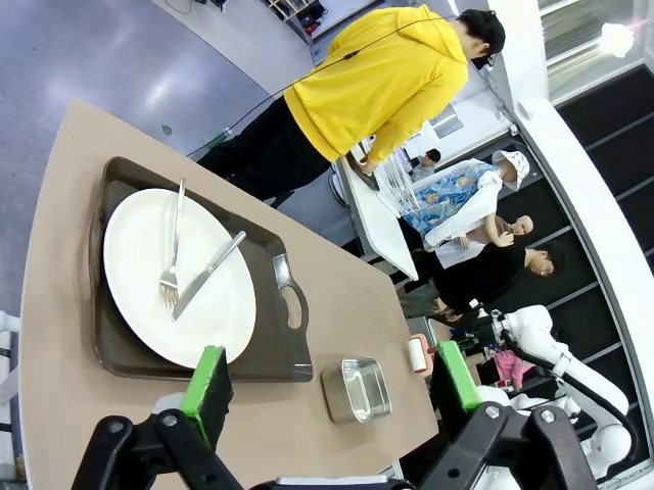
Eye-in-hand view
Q: How far into the scene is the surface at (572, 271), counting from the camera?
A: About 3.51 m.
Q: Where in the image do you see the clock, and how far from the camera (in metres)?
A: I can't spot any clock.
Q: Given 1 m, is the surface at (535, 57) nearer the camera than that? Reply YES or NO.
A: NO.
